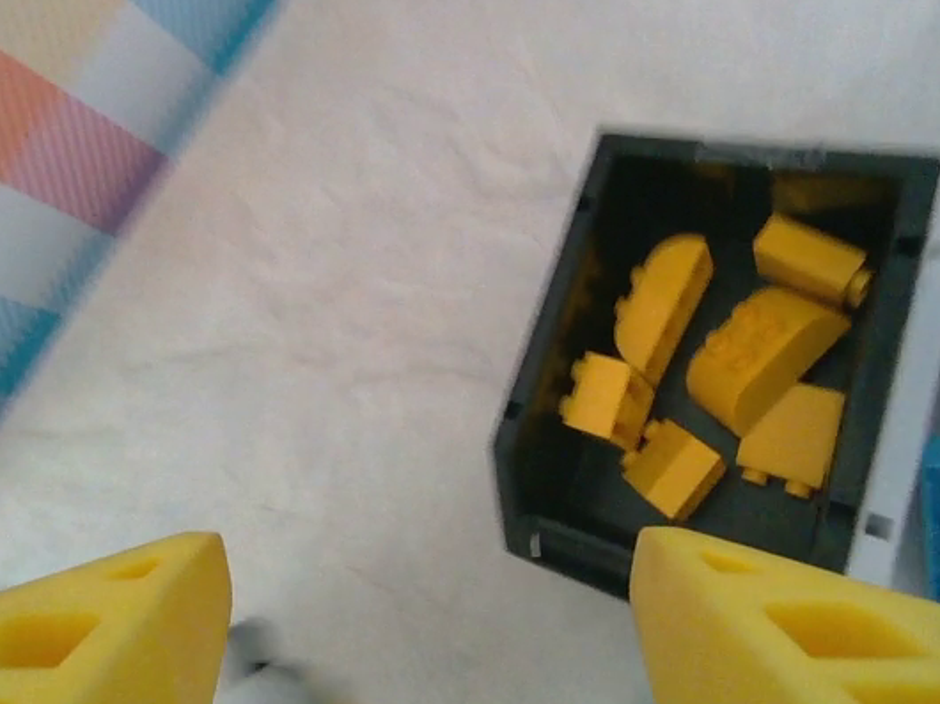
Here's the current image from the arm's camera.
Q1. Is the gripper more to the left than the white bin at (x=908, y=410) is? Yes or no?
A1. yes

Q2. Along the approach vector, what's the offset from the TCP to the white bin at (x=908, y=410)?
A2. Something like 107 mm.

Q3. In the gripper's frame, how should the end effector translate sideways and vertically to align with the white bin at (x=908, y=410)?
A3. It's 148 mm to the right and 50 mm down in the gripper's frame.

